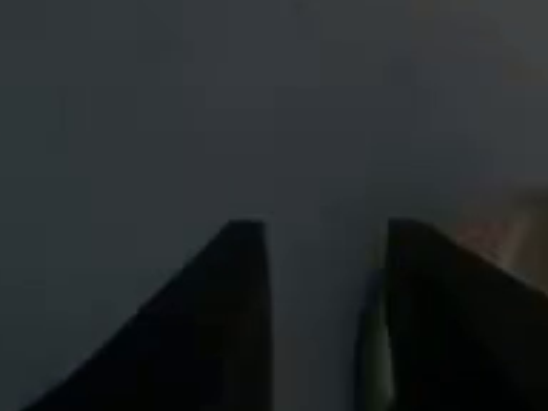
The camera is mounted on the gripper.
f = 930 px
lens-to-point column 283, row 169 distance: 19 cm
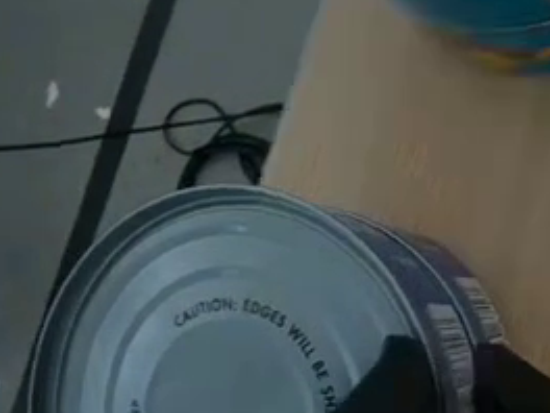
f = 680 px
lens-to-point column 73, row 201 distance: 161 cm
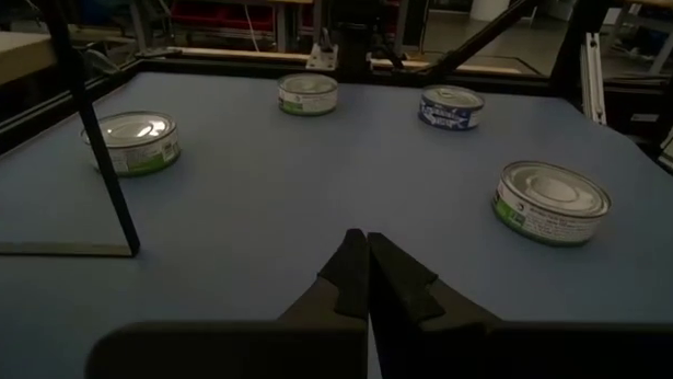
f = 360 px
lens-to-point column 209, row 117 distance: 46 cm
